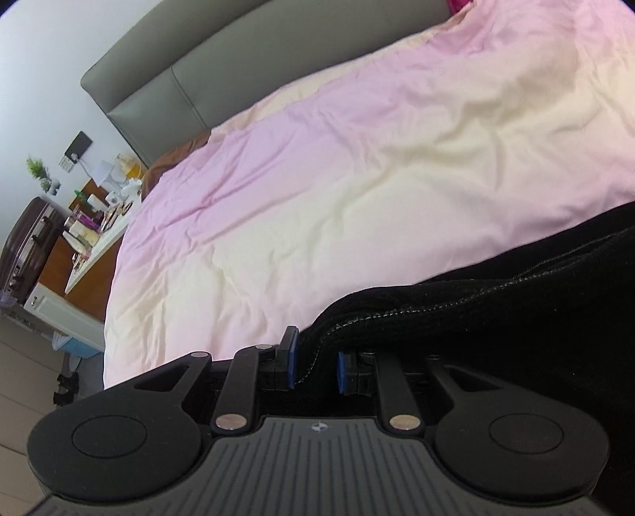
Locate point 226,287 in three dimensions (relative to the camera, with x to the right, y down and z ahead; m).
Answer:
(-0.129, 0.032, 0.385)

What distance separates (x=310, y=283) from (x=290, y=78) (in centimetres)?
64.9

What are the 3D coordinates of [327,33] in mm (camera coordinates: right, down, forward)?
(14, -620, 622)

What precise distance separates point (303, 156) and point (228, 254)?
0.618ft

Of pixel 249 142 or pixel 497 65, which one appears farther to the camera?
pixel 249 142

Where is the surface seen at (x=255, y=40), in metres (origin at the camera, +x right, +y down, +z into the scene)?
(-0.185, -0.620, 0.637)

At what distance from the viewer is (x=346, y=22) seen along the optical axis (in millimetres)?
603

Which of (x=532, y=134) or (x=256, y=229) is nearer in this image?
(x=532, y=134)

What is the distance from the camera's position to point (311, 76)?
2.154 ft

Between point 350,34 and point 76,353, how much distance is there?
2.398 m

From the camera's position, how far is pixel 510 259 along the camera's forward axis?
0.222 metres

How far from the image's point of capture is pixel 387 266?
28.9 cm

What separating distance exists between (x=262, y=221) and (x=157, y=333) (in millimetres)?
238

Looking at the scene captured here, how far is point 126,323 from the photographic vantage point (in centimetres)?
41.8

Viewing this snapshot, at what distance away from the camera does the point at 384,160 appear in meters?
0.355

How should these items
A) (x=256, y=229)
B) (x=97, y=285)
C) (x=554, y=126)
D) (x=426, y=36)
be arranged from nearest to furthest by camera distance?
(x=554, y=126), (x=256, y=229), (x=426, y=36), (x=97, y=285)

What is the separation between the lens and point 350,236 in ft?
1.078

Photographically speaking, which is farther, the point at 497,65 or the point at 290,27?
the point at 290,27

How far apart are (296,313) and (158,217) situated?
0.417m

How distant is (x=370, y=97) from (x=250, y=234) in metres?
0.287

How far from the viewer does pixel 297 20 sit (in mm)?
605

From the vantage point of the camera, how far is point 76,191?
1018 mm

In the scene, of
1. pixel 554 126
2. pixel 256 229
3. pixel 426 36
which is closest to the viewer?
pixel 554 126
